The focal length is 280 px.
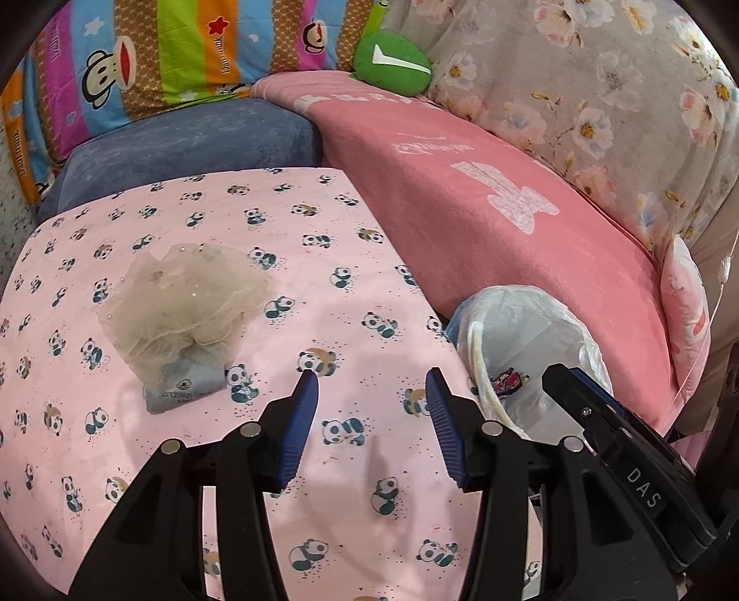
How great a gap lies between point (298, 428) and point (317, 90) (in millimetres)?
968

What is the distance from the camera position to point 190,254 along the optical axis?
28.7cm

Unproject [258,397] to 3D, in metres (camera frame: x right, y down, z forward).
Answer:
(-0.095, 0.082, 0.217)

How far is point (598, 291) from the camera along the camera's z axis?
405 mm

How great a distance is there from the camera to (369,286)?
32.5cm

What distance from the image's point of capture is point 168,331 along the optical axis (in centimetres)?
19.2

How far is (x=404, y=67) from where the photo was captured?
2.975ft

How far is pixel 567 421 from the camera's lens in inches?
12.84

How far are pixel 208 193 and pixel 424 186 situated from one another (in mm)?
376

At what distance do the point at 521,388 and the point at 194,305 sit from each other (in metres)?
0.51

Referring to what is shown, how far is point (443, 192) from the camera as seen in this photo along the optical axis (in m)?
0.48

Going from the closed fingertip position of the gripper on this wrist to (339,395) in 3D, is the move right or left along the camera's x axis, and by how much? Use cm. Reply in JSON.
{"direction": "left", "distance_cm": 2.7}

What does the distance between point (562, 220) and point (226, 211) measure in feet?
2.24

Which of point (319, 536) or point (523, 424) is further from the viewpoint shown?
point (523, 424)

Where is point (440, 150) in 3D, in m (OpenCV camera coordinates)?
(0.159, -0.338, 0.568)

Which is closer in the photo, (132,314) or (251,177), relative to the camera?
(132,314)

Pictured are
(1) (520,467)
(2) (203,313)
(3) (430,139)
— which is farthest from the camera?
(3) (430,139)

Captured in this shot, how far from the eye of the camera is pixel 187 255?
0.28 m

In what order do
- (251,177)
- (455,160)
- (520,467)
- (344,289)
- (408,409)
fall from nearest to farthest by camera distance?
(520,467) < (408,409) < (344,289) < (251,177) < (455,160)

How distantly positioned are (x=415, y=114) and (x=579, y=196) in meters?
0.62

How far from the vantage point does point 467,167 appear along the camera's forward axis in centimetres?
54.6

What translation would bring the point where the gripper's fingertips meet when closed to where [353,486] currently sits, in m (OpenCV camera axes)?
(-0.013, 0.113, 0.060)

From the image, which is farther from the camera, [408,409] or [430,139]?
[430,139]

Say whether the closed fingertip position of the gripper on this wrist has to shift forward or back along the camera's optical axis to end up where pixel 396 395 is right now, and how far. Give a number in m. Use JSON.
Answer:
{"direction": "forward", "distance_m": 0.118}

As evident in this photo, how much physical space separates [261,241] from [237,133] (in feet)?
1.52

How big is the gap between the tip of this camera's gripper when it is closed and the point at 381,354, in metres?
0.14

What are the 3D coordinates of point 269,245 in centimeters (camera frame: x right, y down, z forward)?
(-12.2, -6.6, 32.6)
